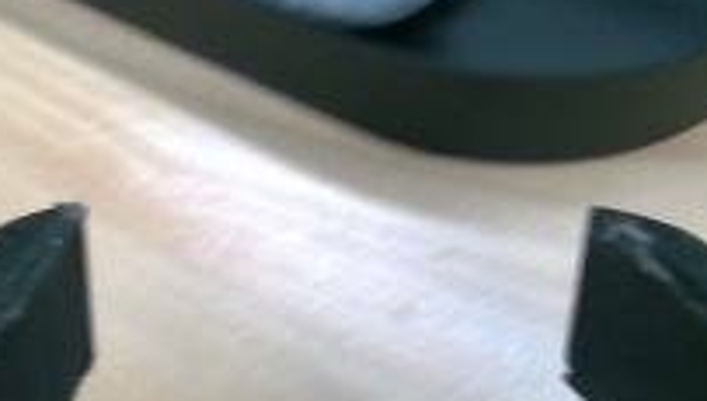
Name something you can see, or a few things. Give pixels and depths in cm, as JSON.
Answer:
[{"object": "tray", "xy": [646, 74], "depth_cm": 14.7}]

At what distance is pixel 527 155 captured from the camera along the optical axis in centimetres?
16.5

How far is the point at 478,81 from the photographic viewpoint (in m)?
0.15

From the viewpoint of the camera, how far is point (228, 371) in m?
0.14

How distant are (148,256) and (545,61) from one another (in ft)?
0.33

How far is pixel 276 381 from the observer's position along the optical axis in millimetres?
144

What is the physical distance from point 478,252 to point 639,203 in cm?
3.6

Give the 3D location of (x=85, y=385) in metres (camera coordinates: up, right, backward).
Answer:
(-0.036, -0.053, -0.143)

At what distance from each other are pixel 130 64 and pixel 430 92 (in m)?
0.08

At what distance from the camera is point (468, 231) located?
16.1 centimetres

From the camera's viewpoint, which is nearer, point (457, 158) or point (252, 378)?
point (252, 378)

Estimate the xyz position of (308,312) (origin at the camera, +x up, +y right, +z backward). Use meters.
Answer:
(-0.022, -0.009, -0.151)

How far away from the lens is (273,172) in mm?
169

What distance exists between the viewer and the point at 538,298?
0.503 feet

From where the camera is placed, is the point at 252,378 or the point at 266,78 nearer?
the point at 252,378

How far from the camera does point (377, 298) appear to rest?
15.3 centimetres

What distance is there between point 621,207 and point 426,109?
4.6 centimetres
